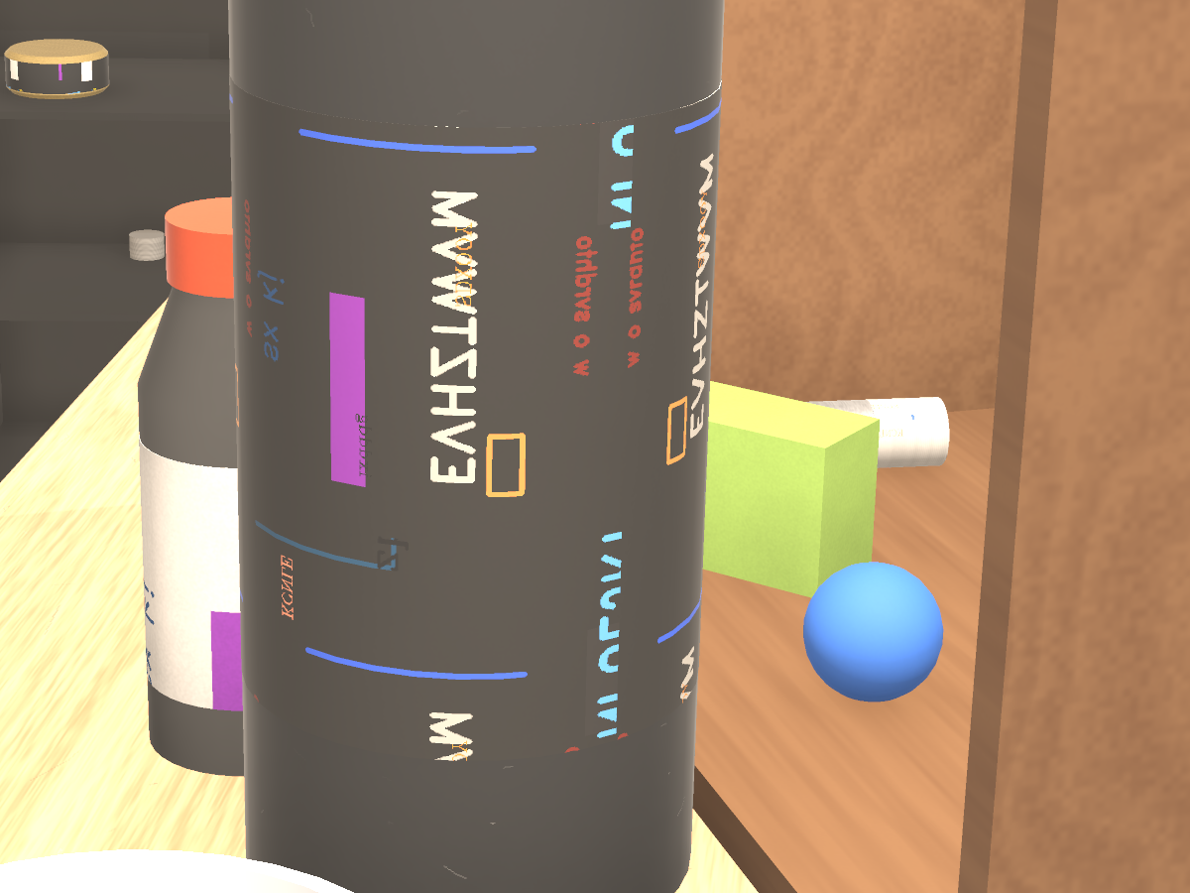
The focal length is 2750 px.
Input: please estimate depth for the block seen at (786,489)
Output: 0.641 metres
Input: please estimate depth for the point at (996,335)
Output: 0.774 metres
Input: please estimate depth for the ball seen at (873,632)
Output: 0.574 metres
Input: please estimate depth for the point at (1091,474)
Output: 0.410 metres
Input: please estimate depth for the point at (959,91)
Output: 0.746 metres
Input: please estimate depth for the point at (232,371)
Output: 0.545 metres
